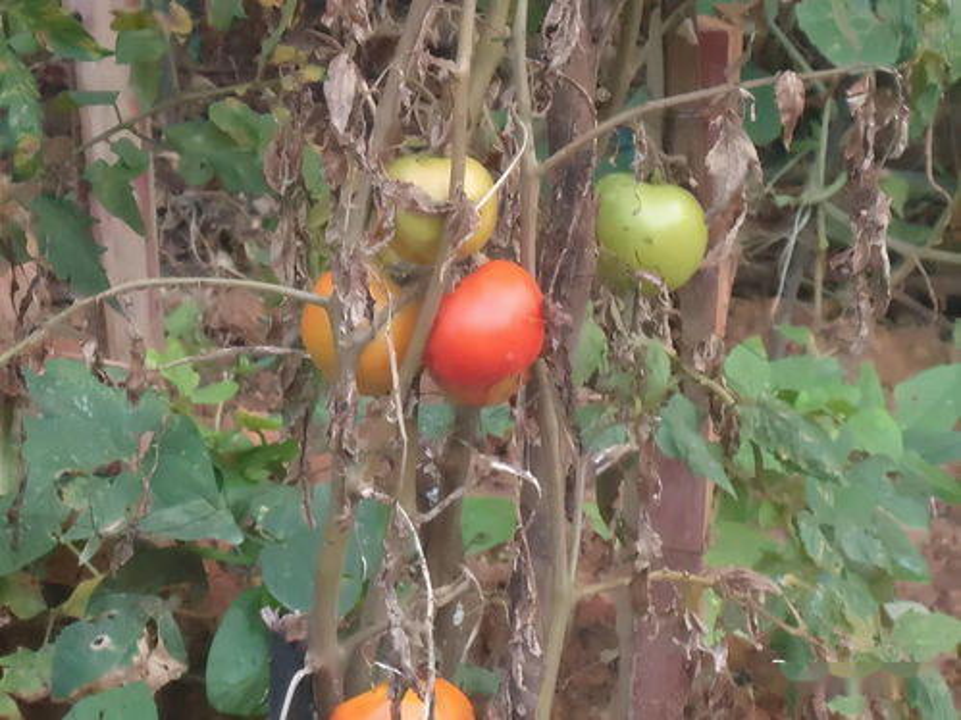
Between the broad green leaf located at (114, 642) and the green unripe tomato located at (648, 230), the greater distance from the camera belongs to the broad green leaf.
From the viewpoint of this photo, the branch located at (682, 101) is 935 millimeters away.
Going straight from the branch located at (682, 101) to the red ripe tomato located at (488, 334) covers 142 millimeters.
